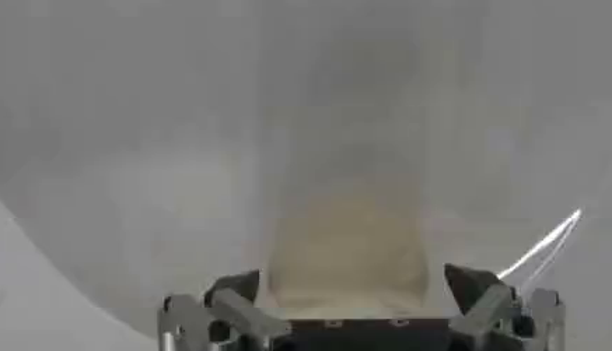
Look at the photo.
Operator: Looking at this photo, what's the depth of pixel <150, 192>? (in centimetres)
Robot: About 22.2 centimetres
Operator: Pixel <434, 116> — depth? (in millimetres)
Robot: About 229 millimetres
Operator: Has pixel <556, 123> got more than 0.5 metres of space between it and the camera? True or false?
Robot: False
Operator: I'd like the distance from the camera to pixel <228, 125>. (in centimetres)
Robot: About 21.9 centimetres
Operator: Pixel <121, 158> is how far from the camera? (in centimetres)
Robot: About 21.7 centimetres
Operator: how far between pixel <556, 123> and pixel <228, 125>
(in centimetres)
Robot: About 17.1 centimetres
